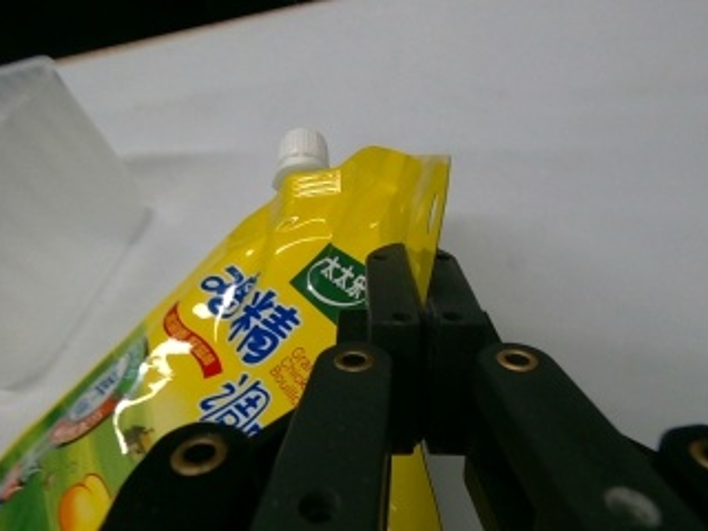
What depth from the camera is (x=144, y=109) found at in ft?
1.281

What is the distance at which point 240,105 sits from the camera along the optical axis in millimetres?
341

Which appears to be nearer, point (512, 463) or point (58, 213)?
point (512, 463)

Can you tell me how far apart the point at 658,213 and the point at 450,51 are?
0.171m

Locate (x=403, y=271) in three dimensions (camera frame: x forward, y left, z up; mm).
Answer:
(100, -10, -1)

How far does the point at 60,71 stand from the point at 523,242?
558 millimetres

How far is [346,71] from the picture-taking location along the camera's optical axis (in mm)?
320

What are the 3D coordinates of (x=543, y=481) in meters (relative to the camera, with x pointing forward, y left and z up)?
(0.052, -0.021, -0.024)

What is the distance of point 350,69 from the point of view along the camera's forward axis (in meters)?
0.321

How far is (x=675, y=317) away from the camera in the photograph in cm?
15.0

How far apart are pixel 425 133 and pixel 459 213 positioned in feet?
0.206

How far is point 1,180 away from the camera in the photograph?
20.5 centimetres

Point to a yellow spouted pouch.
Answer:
(262, 341)

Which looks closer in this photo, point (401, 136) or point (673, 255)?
point (673, 255)

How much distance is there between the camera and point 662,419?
13.4 cm

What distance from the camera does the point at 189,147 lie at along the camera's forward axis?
1.073 feet

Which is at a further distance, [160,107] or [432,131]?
[160,107]

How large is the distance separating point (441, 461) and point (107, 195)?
21.7cm
